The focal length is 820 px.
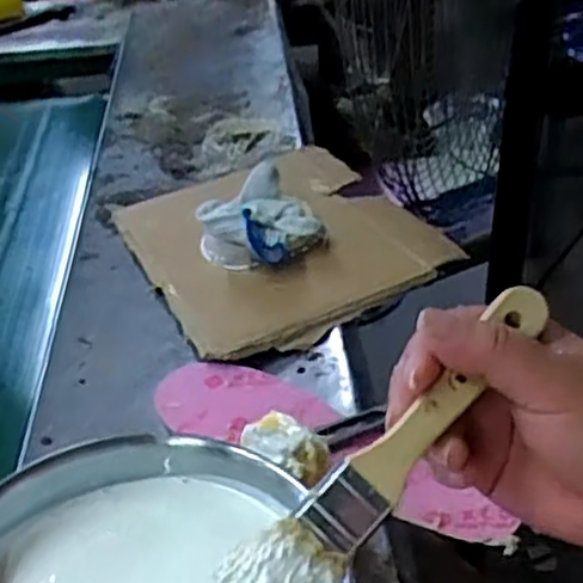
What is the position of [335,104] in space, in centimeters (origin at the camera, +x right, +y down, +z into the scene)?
(6.8, -29.5, 132.3)

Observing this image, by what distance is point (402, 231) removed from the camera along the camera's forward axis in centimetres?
73.4

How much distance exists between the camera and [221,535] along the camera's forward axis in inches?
15.10

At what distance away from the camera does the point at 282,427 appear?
457 mm

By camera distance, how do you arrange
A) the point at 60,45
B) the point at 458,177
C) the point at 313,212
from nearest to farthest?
the point at 313,212
the point at 60,45
the point at 458,177

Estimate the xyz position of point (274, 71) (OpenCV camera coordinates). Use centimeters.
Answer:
(-2.5, -31.4, 119.1)

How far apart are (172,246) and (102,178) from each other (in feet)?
0.678

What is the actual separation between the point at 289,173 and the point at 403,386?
581mm

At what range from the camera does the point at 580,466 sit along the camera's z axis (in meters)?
0.296

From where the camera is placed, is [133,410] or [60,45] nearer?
[133,410]

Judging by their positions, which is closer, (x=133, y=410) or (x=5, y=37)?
(x=133, y=410)

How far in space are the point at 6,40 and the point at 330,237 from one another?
0.967 metres

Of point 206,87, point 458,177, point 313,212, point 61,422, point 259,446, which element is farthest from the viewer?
point 458,177

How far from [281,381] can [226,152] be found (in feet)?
1.441

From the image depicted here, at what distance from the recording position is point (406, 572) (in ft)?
1.517

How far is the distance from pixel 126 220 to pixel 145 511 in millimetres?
461

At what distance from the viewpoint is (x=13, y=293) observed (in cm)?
81.7

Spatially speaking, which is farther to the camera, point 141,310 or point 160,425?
point 141,310

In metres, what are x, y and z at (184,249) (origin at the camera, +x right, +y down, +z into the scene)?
(-0.096, -0.038, 0.740)

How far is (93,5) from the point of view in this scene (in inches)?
63.22

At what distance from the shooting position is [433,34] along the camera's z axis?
3.721 ft

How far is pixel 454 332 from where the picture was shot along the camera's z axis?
11.63 inches

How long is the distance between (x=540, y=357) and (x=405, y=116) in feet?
4.031
